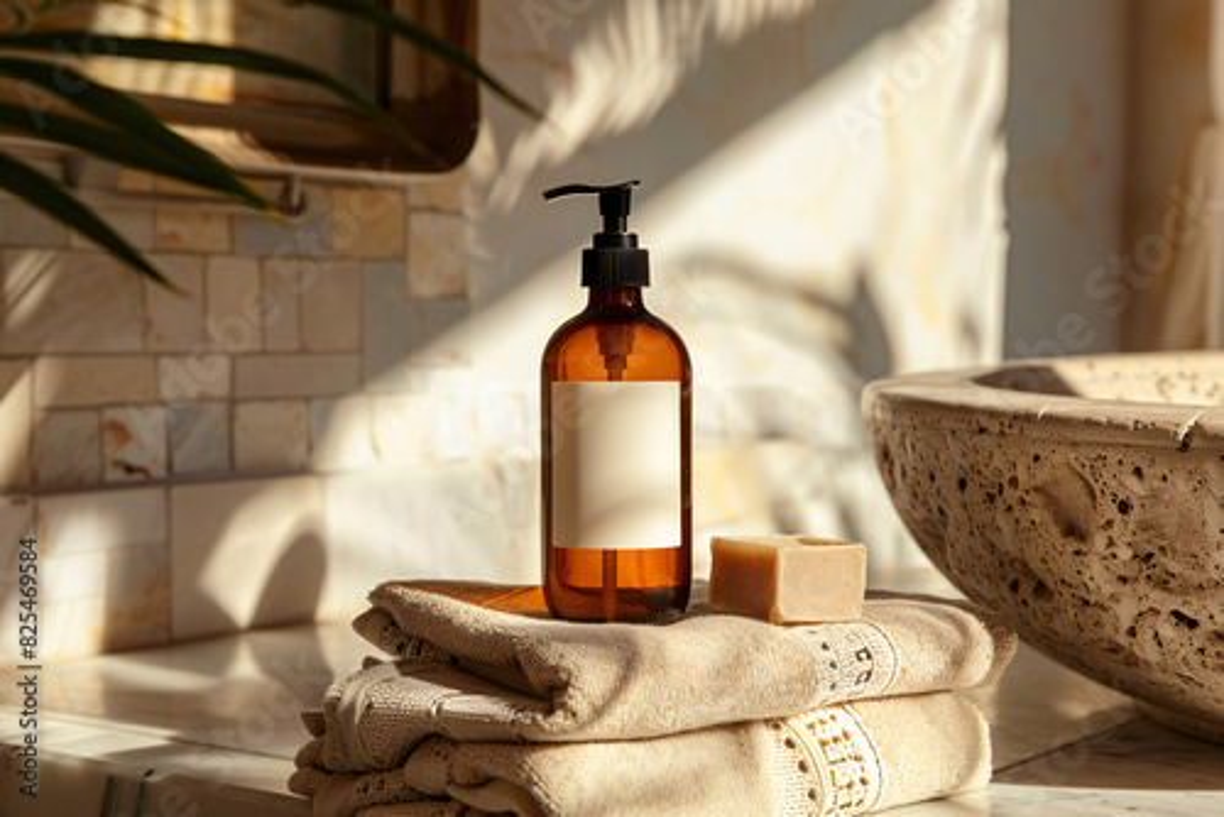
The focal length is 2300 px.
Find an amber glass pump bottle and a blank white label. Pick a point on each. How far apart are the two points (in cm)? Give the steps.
Amber glass pump bottle: pixel (615, 441), depth ≈ 107.1 cm
Blank white label: pixel (618, 465), depth ≈ 107.0 cm
Gap across the image ≈ 1.1 cm
Depth gap = 107.1 − 107.0 = 0.1 cm
Straight-line distance = √(gap across the image² + depth gap²) = √(1.1² + 0.1²) = 1.1 cm
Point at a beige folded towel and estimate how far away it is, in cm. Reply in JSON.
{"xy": [630, 671], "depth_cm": 96.8}
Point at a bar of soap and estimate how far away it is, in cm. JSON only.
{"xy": [787, 578], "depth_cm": 105.7}
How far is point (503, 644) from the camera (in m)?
1.001
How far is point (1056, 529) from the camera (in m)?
1.134
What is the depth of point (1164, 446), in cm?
107.2
